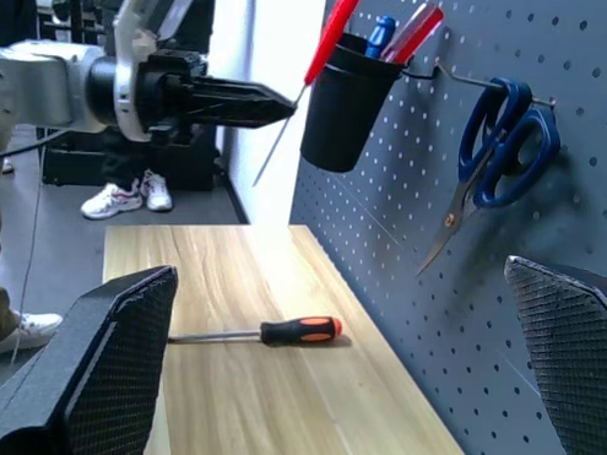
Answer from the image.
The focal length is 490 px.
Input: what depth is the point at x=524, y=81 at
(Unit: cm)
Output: 34.2 cm.
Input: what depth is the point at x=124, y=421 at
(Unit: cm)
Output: 7.3 cm.
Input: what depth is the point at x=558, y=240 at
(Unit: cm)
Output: 31.4 cm.
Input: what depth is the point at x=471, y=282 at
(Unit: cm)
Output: 40.9 cm.
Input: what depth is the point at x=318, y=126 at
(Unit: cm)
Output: 45.6 cm.
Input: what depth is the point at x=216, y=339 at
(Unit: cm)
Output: 49.4 cm.
